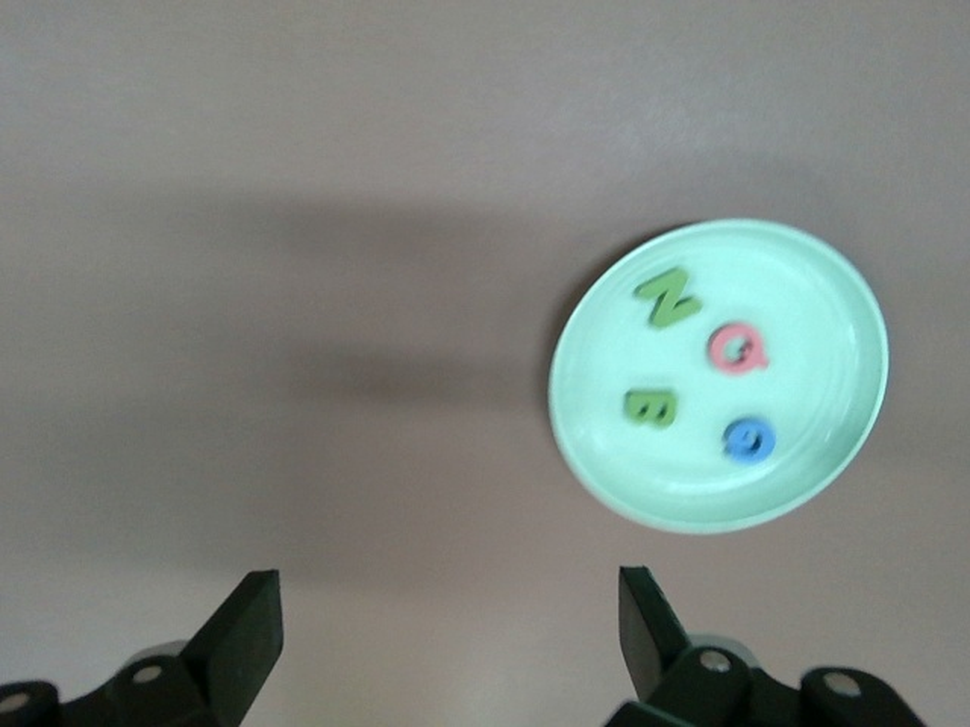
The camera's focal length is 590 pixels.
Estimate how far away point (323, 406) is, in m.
0.39
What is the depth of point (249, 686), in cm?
12.8
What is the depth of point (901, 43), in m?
0.31
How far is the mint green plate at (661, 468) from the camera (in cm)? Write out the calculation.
Real size: about 19.9 cm
Edge pixels: (550, 376), (887, 376)
Size in the image = 887 - 550 = 337 px
Depth = focal length * real size / size in the image = 590 * 19.9 / 337 = 34.8 cm
